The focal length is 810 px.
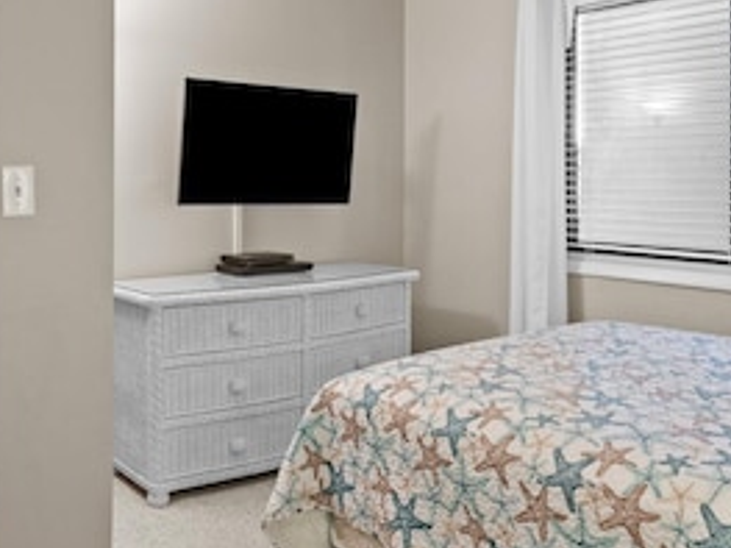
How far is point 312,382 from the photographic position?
363 cm

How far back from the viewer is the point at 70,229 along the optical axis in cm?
200

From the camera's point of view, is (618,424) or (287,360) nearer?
(618,424)

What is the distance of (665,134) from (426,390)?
6.66ft

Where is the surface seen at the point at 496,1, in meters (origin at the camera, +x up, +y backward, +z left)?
(1.40, -4.13, -0.64)

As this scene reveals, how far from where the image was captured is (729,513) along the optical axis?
5.59 feet

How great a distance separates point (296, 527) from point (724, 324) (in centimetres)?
205

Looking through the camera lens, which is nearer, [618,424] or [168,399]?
[618,424]

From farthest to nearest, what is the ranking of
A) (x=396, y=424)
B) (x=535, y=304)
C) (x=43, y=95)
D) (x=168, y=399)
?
(x=535, y=304) → (x=168, y=399) → (x=396, y=424) → (x=43, y=95)

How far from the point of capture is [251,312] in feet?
11.0

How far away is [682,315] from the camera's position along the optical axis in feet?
12.1

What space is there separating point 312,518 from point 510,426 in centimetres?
75

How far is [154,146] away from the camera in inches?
142

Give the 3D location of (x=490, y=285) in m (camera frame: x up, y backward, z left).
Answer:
(-0.04, -4.32, -0.61)

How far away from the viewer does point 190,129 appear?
336 cm

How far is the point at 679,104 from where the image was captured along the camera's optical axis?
3.66 meters

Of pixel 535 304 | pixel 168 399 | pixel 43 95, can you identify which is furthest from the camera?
pixel 535 304

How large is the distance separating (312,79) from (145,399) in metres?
1.92

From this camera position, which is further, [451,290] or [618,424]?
[451,290]

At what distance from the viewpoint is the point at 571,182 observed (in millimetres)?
4044

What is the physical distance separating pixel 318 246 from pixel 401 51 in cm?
126

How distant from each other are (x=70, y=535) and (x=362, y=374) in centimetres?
95

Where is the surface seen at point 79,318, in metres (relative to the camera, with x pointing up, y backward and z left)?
(-0.11, -2.05, 0.75)
